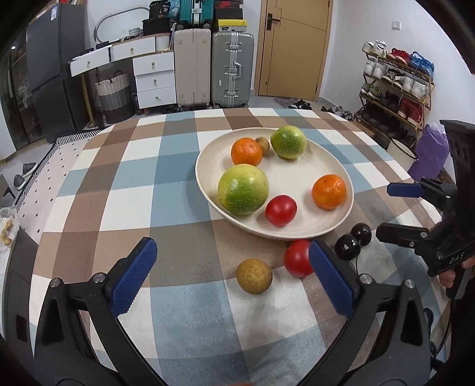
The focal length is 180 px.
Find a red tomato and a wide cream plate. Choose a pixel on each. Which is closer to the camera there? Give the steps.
Red tomato: pixel (281, 209), depth ≈ 20.0 cm
Wide cream plate: pixel (292, 178), depth ≈ 28.4 cm
Comparison: 20.0 < 28.4
Answer: red tomato
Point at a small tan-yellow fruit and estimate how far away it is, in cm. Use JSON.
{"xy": [253, 272], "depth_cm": 14.7}
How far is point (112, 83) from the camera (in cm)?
136.1
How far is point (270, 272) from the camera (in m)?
0.152
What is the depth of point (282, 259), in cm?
18.7
